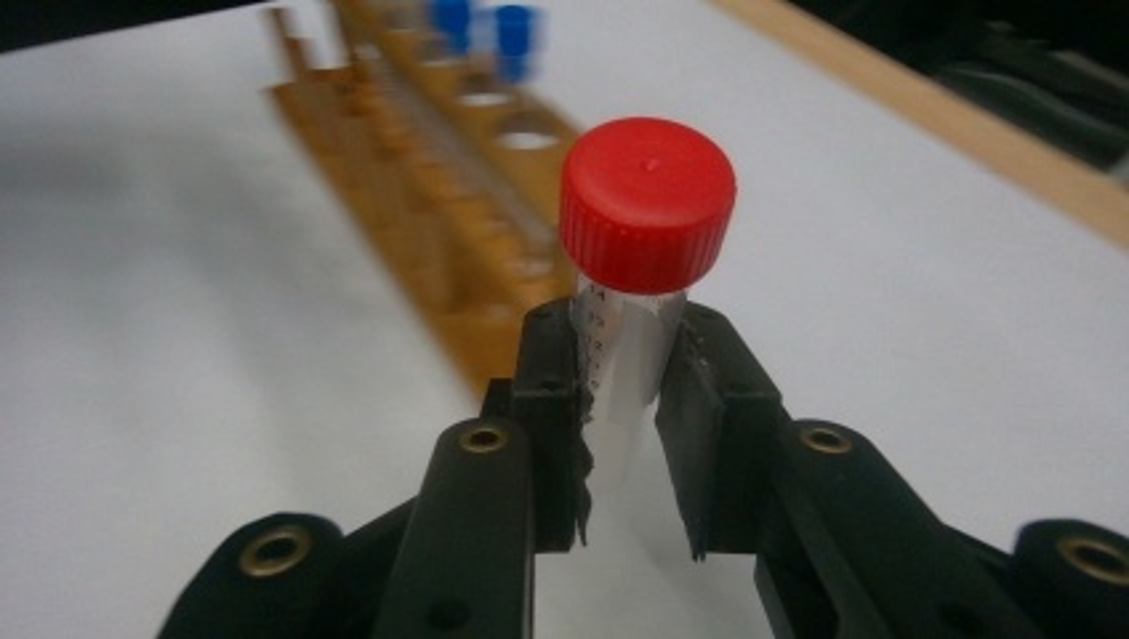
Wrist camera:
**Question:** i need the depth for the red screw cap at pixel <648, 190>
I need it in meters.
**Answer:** 0.055 meters.

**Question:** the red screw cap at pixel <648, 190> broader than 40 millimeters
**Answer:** Nope.

